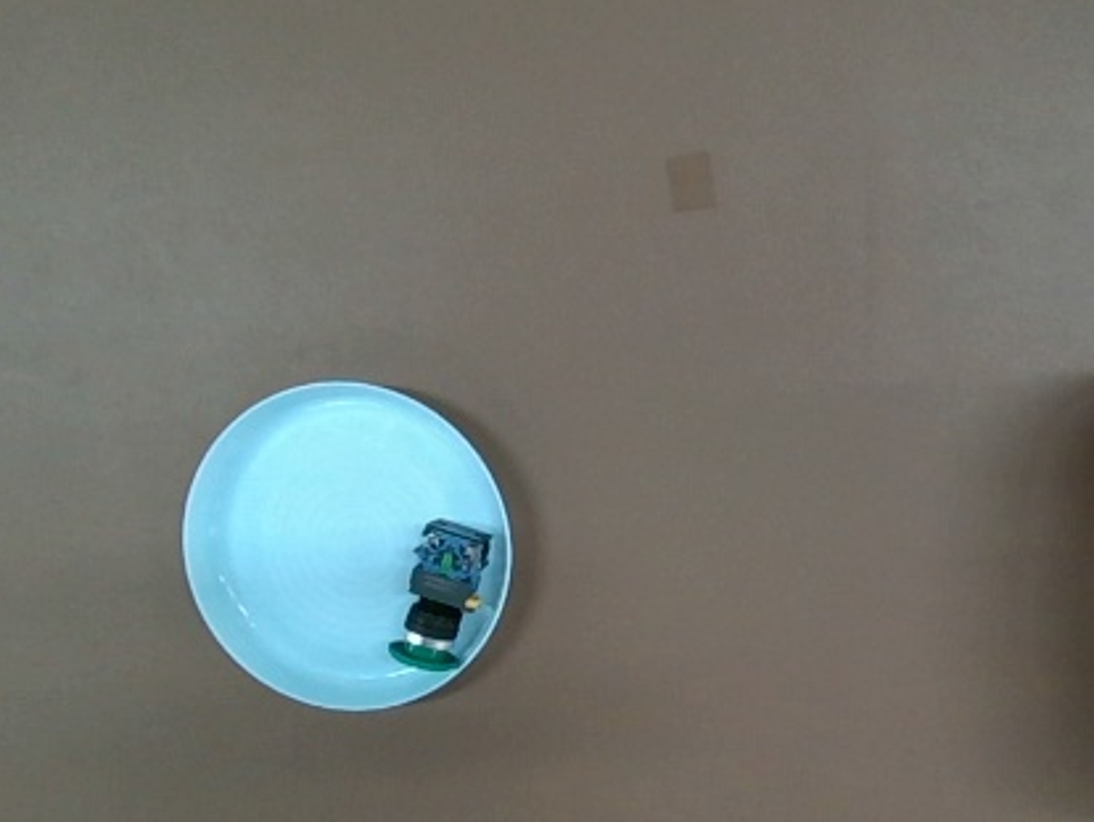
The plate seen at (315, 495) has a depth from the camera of 0.58 meters.
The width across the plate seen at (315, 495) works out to 0.18 meters.
